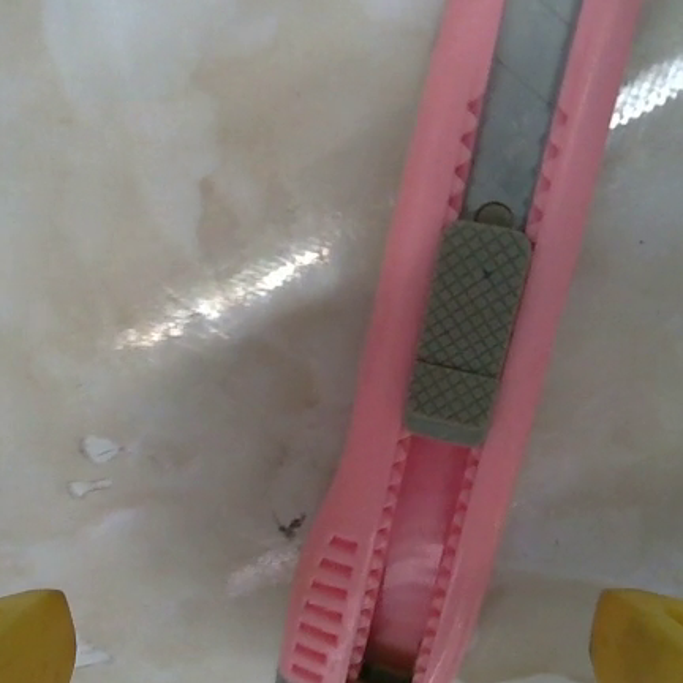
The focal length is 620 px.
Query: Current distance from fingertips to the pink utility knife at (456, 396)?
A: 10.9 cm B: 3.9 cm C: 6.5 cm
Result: B
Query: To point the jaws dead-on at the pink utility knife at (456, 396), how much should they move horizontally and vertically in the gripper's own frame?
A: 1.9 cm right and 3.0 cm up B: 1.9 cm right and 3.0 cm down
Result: A
